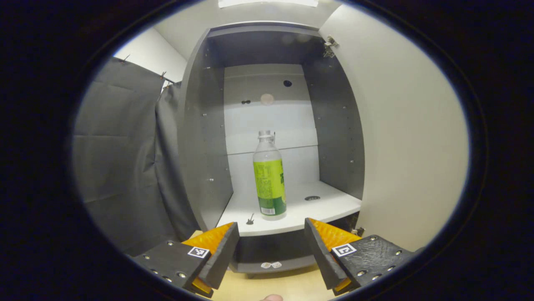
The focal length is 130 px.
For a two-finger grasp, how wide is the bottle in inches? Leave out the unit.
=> 2.3
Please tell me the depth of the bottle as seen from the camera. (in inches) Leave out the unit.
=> 10.7
